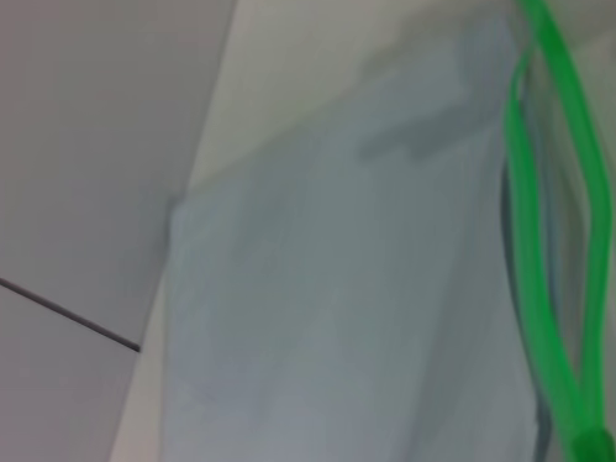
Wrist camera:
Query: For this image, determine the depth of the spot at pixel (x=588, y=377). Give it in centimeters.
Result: Approx. 23.3 cm.
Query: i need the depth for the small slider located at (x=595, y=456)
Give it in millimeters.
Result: Approx. 219 mm.
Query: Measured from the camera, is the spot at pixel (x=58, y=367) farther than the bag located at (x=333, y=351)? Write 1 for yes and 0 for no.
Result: 1
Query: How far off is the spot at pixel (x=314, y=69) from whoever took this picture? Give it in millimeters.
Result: Approx. 420 mm.
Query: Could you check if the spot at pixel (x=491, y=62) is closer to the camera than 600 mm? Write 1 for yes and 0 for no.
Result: 1
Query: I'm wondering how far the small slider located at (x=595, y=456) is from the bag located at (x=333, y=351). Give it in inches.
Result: Approx. 4.6 in.
